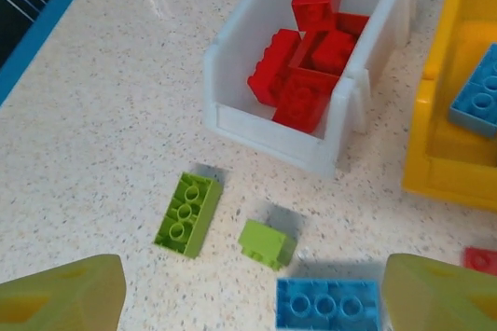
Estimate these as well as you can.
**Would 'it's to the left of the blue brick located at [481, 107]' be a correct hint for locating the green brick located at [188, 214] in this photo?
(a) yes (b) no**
(a) yes

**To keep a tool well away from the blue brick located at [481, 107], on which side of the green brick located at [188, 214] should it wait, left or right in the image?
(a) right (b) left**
(b) left

